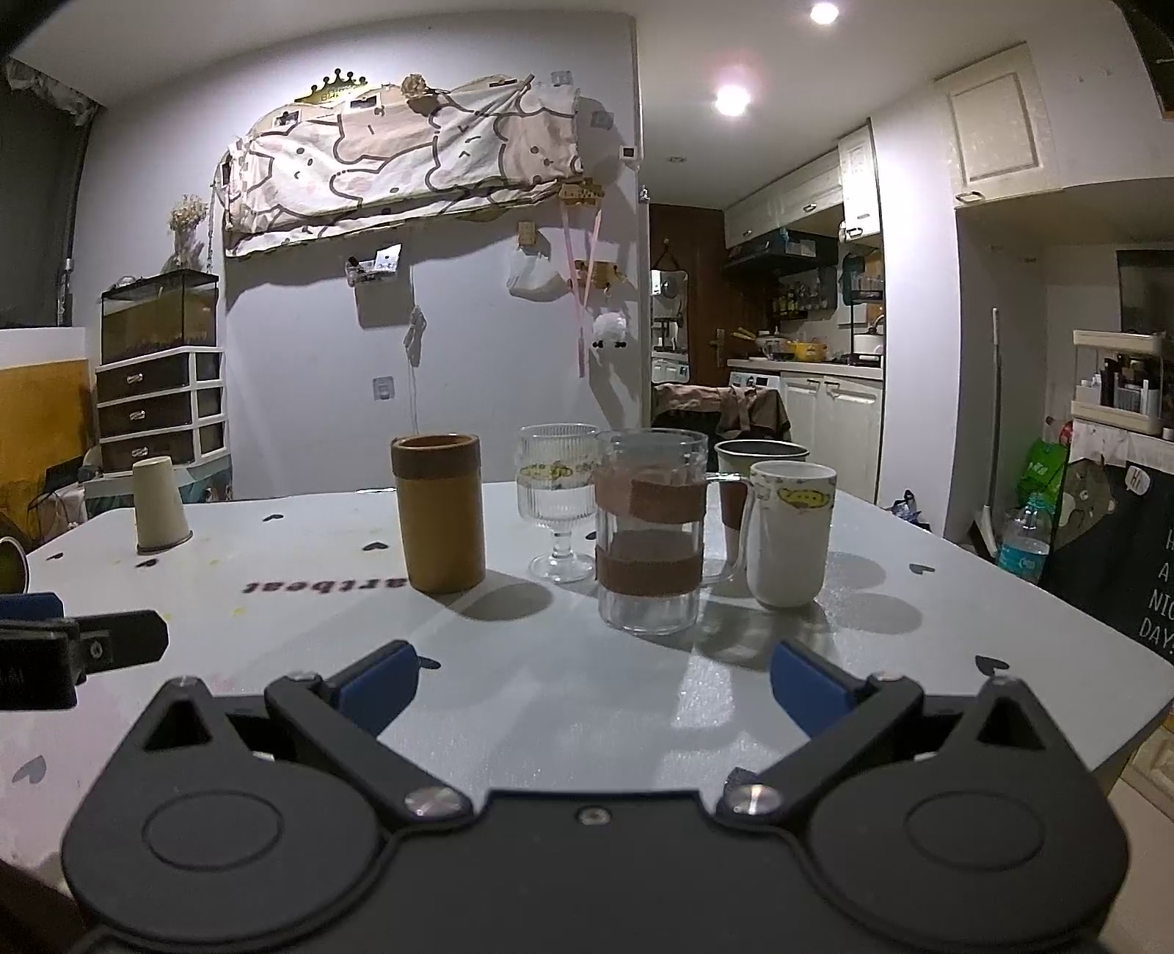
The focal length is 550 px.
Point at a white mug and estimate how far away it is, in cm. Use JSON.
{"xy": [789, 514], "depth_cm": 34.5}
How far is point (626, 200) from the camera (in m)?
1.19
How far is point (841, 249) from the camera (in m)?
2.56
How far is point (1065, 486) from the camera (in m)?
1.11
